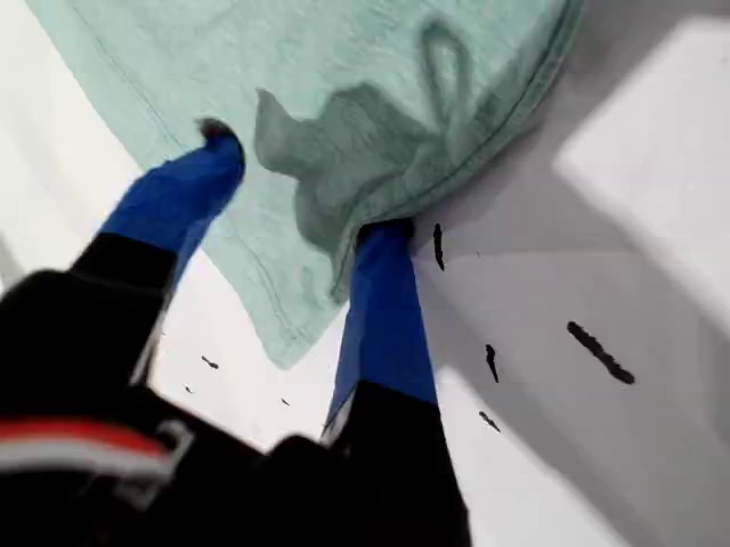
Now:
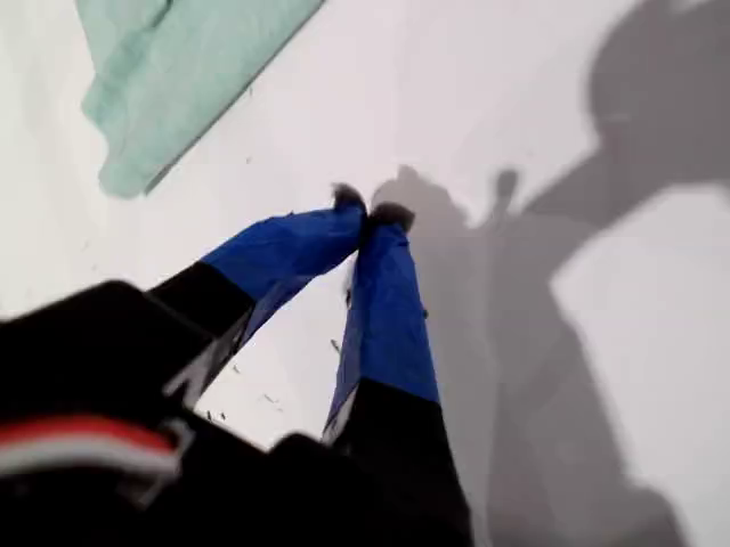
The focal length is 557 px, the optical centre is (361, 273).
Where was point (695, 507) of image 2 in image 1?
out of view
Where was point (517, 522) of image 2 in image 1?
out of view
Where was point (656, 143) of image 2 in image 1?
out of view
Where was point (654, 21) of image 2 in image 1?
out of view
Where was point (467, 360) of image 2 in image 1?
[662, 425]
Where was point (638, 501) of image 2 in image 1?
out of view
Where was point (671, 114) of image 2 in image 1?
out of view
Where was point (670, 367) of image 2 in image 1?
out of view
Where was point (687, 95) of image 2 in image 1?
out of view
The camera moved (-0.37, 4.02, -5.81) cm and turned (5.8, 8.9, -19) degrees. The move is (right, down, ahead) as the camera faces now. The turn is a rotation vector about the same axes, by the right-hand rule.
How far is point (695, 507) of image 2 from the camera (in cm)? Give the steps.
Same point in image 1: out of view, so can't triangulate
Depth ≈ 16.7 cm
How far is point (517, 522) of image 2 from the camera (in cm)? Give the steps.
Same point in image 1: out of view, so can't triangulate
Depth ≈ 20.3 cm
